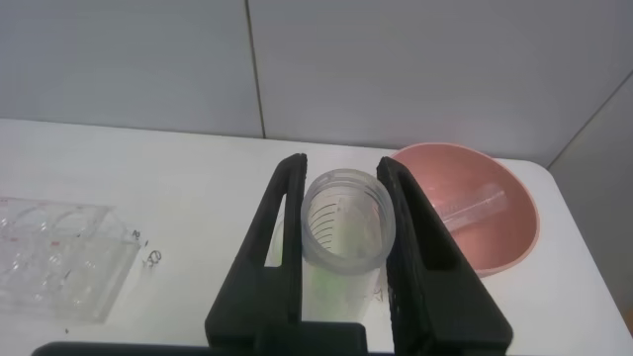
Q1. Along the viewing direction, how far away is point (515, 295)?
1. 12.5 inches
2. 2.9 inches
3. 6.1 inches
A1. 1

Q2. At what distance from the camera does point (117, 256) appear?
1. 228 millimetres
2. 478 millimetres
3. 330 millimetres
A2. 3

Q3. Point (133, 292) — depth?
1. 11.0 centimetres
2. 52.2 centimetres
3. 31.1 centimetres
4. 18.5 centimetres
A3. 3

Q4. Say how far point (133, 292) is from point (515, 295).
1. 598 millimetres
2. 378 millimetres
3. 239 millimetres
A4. 2

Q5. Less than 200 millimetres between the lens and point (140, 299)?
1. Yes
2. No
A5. 2

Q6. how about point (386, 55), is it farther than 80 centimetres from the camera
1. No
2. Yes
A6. 1

